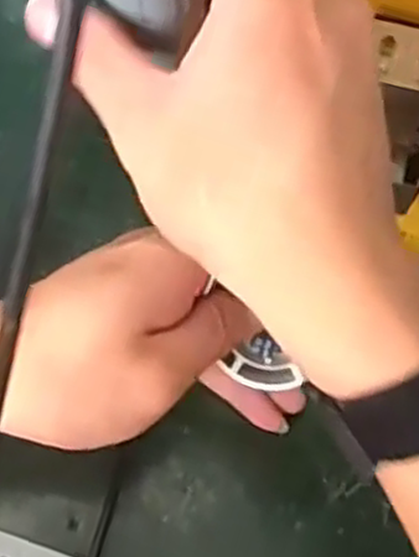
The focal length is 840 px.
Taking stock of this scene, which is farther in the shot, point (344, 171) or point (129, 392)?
point (129, 392)

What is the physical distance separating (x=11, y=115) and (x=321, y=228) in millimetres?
217

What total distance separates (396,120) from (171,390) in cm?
12.8

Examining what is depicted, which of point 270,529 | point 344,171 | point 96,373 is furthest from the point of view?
point 270,529

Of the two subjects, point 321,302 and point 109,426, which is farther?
point 109,426

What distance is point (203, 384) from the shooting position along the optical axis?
343 millimetres

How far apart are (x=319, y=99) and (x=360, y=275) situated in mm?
47

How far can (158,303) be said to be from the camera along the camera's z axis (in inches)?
10.88

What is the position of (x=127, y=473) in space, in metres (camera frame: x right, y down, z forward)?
(-0.032, 0.075, 0.333)

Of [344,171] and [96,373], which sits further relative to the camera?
[96,373]

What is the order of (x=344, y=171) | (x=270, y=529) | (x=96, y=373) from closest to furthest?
(x=344, y=171) → (x=96, y=373) → (x=270, y=529)

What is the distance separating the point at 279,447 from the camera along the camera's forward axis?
343 mm

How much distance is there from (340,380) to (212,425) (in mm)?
121

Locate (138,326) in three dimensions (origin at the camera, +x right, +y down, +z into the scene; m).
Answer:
(-0.023, 0.015, 0.271)

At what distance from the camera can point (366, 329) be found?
22.3 centimetres

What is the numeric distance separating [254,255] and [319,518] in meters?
0.151

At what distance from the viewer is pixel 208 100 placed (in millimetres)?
216

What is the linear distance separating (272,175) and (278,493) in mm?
164

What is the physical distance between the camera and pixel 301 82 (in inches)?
8.36

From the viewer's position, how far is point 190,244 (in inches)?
9.19

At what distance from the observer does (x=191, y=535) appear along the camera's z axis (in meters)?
0.331

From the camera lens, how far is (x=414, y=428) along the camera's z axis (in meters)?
0.227

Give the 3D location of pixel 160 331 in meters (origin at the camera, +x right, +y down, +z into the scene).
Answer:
(-0.016, 0.017, 0.280)
